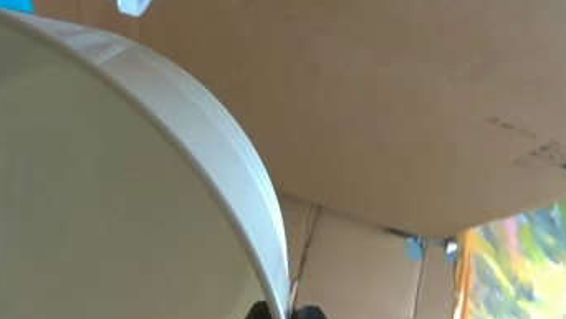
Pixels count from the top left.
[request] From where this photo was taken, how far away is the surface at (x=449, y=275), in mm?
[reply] 1234 millimeters
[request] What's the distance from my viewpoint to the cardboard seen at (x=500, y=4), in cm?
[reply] 56.3 centimeters
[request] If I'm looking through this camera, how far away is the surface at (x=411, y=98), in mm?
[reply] 776 millimeters
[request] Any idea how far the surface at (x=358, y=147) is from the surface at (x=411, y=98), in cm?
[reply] 20.2 centimeters
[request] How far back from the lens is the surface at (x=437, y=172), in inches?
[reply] 38.1 inches
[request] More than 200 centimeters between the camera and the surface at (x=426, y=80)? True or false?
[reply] False
